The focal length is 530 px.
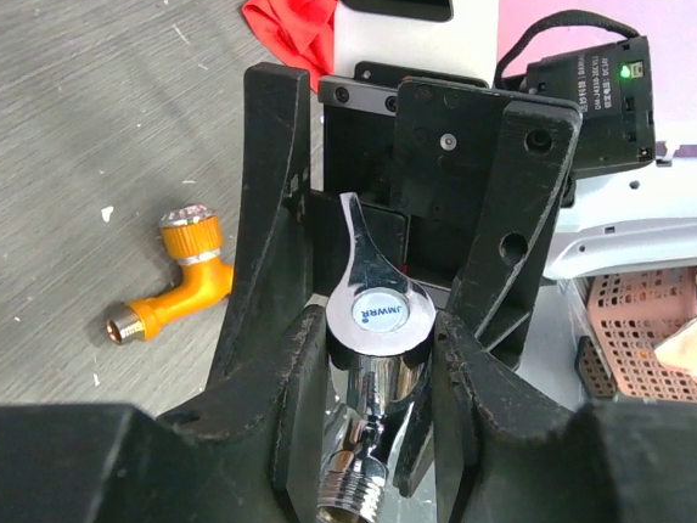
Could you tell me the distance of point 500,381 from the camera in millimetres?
90

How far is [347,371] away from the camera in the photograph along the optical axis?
0.434 feet

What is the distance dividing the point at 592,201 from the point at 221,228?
26.4 centimetres

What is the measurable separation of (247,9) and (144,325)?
10.92 inches

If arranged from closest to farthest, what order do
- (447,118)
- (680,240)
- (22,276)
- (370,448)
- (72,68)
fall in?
(370,448), (447,118), (22,276), (72,68), (680,240)

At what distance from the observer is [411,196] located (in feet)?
0.62

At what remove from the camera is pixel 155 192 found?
376 millimetres

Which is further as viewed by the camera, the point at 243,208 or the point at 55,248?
the point at 55,248

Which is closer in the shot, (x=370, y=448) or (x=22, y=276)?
(x=370, y=448)

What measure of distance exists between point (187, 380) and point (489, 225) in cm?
28.3

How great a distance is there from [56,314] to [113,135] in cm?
12.3

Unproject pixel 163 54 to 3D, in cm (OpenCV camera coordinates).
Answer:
(-13.5, -15.2, 39.2)

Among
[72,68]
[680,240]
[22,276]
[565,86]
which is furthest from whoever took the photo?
[680,240]

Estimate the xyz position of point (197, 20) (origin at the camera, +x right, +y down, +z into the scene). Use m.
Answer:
(-0.117, -0.189, 0.415)

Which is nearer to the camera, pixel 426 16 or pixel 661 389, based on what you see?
pixel 426 16

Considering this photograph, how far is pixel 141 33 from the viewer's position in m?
0.38

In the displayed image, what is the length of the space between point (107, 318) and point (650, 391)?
0.87 m

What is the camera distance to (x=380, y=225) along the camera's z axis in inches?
7.85

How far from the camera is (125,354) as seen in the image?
34.9 centimetres

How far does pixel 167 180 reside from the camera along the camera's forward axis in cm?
38.3

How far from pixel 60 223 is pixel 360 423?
274 mm

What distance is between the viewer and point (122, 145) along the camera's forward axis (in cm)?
36.4

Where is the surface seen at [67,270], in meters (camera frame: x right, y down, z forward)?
(-0.171, 0.005, 0.331)
